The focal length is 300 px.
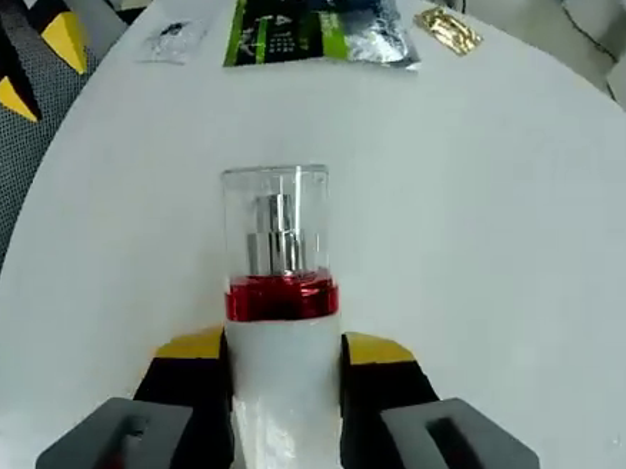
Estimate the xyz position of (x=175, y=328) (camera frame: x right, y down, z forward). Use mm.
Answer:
(-74, 53, 149)

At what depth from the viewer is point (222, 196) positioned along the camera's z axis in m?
0.17

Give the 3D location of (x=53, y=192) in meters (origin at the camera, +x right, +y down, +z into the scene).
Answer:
(-0.193, -0.025, 0.163)

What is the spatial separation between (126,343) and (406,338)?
15.8 cm

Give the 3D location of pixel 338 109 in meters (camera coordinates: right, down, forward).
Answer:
(0.018, -0.084, 0.192)

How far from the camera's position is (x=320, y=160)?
0.18 meters

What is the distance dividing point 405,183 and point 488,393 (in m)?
0.15

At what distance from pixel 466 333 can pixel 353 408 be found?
0.389 ft

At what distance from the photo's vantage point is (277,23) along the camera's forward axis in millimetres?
212

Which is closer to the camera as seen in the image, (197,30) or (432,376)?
(432,376)

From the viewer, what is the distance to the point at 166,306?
152 millimetres

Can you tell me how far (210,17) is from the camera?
21.5 centimetres

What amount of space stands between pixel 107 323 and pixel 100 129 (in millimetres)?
144

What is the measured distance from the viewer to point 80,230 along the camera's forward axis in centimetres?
15.8

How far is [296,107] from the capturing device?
0.19 meters

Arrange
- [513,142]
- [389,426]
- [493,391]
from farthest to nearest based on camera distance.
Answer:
[513,142], [493,391], [389,426]

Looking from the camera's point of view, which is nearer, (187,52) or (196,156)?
(196,156)

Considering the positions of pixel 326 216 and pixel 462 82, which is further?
pixel 462 82

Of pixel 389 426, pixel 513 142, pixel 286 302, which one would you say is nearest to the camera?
pixel 389 426

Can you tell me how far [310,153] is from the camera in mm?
181

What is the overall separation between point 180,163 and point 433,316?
179mm

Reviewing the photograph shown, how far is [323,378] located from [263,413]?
25 millimetres

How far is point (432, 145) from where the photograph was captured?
189 millimetres
